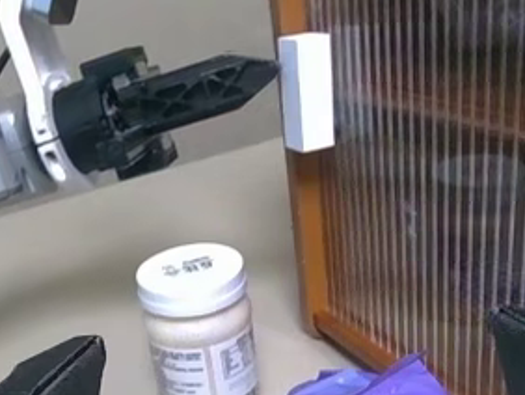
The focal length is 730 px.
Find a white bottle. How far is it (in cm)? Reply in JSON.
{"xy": [192, 289], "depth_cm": 34.7}
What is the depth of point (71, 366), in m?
0.096
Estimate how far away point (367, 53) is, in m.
0.324
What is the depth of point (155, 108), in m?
0.376
